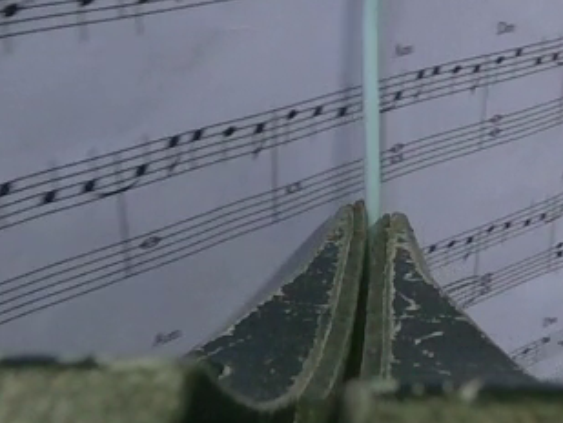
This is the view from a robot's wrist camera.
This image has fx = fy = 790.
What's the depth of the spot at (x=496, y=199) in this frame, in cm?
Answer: 18.0 centimetres.
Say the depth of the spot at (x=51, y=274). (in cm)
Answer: 14.4 centimetres.
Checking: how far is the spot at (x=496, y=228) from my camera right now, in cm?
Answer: 18.4 centimetres.
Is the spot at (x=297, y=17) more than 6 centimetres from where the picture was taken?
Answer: Yes.
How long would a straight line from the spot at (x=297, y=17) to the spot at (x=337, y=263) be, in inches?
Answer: 2.0 inches.
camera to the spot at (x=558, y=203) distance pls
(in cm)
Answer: 19.3 centimetres.
